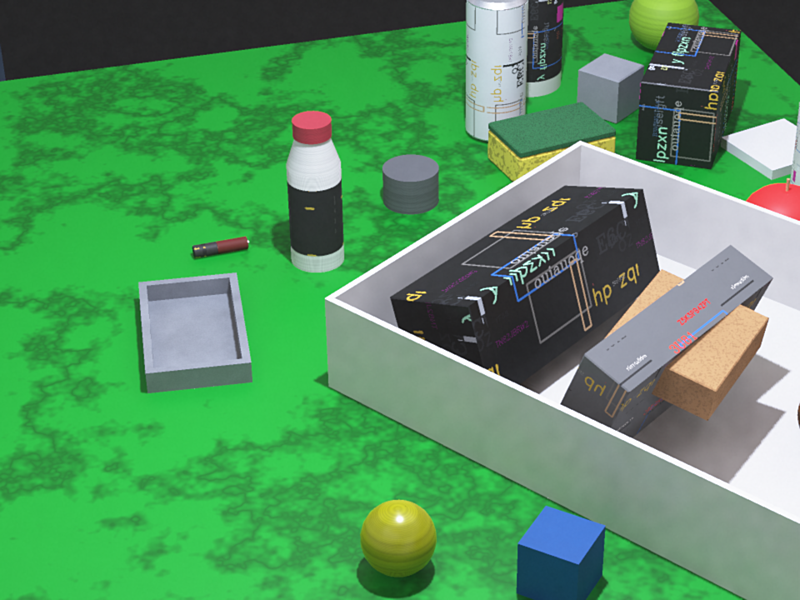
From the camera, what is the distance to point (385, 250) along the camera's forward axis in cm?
142.4

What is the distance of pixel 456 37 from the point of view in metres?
1.761

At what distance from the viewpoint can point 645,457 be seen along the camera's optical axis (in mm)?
1083

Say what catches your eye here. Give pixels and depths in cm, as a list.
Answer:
- block [610,87]: 158.6 cm

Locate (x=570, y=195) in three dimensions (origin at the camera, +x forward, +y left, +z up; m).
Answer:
(1.336, -0.128, 0.079)

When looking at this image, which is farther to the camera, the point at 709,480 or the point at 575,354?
the point at 575,354

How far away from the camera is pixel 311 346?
1.312 meters

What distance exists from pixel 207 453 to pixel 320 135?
0.275m

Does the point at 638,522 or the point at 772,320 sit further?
the point at 772,320

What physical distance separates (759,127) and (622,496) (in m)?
0.567

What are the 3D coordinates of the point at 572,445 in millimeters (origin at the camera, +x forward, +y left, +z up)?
(1123, -109, -92)

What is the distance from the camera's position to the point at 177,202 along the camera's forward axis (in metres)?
1.493

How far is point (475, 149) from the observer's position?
5.134ft

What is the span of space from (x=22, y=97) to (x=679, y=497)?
33.22 inches

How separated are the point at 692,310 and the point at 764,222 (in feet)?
0.588

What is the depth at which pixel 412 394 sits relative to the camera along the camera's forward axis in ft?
3.967

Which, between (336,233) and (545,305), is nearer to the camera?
(545,305)

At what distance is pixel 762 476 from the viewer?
117.2cm
